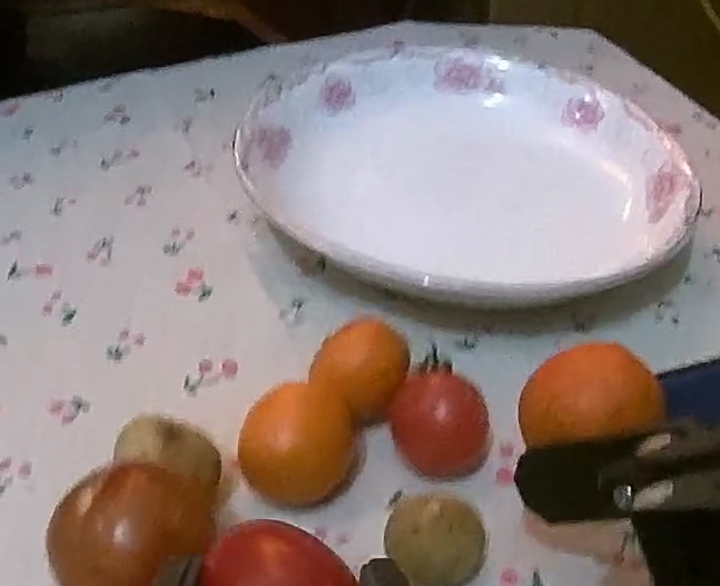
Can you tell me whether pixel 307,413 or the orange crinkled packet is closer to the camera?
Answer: orange crinkled packet not found
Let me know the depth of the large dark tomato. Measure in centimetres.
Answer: 17.1
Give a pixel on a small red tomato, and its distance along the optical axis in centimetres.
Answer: 440,420, 22.2 cm
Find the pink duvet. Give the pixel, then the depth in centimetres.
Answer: not in frame
